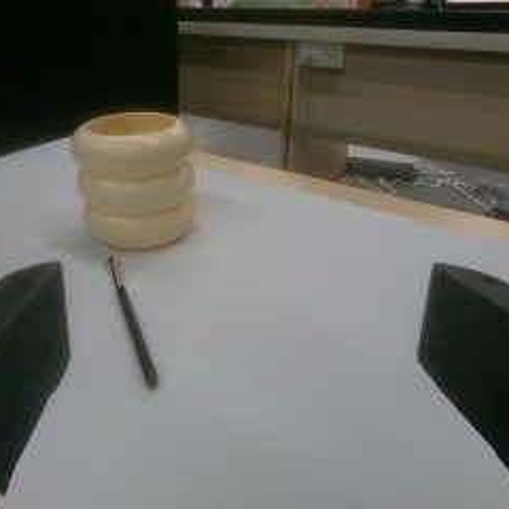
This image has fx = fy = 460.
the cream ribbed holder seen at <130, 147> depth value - 35.5 cm
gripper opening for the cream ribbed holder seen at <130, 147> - 9.6 cm
